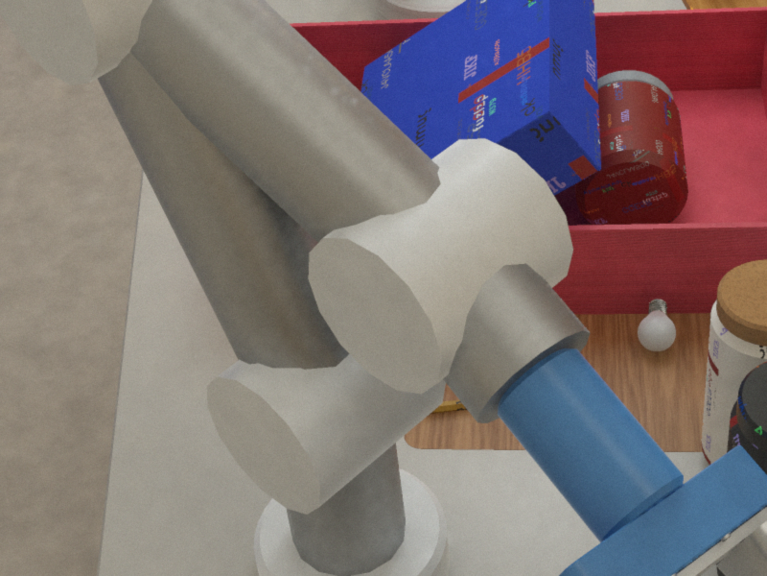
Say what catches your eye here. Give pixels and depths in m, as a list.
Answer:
- bulb [657, 327]: 0.965 m

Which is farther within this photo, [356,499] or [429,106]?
[429,106]

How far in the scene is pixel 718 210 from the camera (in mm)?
1076

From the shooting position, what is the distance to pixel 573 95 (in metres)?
0.984

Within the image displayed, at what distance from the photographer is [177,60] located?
0.659 m

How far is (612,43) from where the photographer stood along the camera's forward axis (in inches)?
45.86

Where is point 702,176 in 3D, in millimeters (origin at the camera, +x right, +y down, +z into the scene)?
(237, -83, 1107)

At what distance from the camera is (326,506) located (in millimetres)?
786

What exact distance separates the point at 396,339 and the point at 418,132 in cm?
38.9

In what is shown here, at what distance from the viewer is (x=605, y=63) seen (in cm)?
117.8

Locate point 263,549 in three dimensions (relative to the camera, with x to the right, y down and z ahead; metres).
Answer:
(-0.068, 0.148, 0.845)

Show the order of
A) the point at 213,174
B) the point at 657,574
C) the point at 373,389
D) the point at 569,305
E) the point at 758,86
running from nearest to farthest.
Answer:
the point at 657,574 → the point at 213,174 → the point at 373,389 → the point at 569,305 → the point at 758,86

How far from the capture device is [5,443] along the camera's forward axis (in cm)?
213.9

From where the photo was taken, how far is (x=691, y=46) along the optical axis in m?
1.161

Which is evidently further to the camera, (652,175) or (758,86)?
(758,86)

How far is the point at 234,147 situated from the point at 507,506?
0.329 metres

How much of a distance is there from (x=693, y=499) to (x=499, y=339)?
0.355 feet

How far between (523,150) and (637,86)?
0.154 metres
